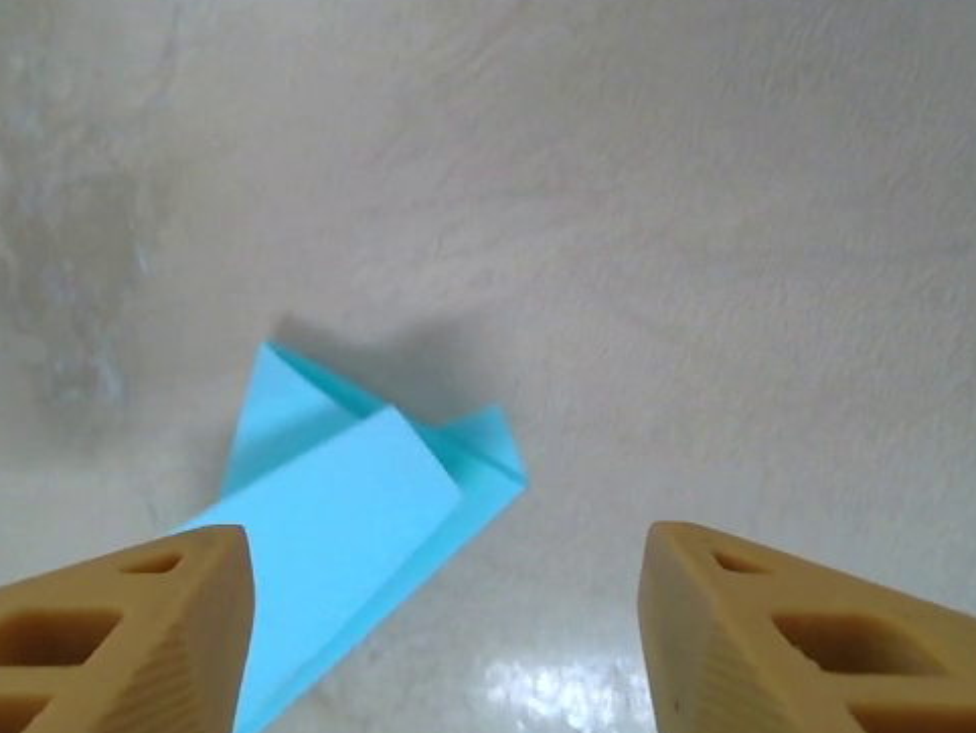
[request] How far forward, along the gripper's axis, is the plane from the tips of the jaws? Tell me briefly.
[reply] Around 65 mm forward.
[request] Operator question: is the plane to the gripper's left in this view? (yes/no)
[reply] yes
